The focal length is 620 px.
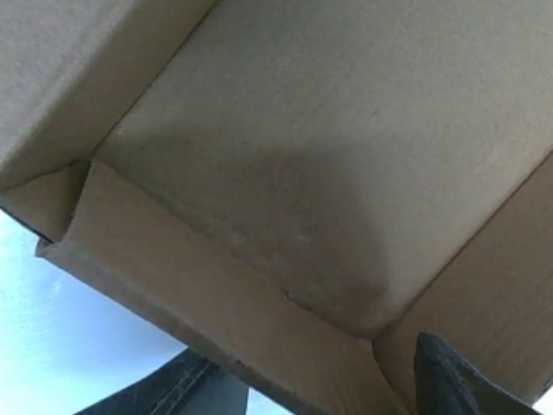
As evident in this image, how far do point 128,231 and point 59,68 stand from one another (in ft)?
0.117

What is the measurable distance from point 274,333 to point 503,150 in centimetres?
8.0

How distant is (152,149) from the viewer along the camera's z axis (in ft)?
0.472

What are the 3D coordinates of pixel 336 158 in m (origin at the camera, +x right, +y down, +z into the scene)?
(0.015, -0.012, 0.152)

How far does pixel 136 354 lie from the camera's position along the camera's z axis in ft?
0.549

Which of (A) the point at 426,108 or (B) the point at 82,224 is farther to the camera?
(A) the point at 426,108

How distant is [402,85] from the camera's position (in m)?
0.150

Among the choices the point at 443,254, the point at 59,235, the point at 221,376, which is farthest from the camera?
the point at 443,254

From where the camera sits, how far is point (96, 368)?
0.545ft

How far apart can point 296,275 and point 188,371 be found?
2.17 inches

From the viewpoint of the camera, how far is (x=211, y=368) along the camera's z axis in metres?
0.115

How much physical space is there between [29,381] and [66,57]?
0.104 metres

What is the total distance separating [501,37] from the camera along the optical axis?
150 millimetres

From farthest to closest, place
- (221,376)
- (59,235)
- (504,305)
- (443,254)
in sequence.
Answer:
(443,254), (504,305), (221,376), (59,235)

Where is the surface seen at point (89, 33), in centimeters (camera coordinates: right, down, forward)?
(-2.5, -2.3, 9.1)

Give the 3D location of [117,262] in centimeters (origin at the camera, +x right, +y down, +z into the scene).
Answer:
(-2.5, 0.9, 10.2)

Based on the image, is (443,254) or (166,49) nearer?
(166,49)

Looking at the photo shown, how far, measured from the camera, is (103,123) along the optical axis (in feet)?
0.424

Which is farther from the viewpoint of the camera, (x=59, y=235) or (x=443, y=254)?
(x=443, y=254)

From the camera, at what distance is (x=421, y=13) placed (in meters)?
0.145

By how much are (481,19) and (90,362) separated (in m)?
0.131

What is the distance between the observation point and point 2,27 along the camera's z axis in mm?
88
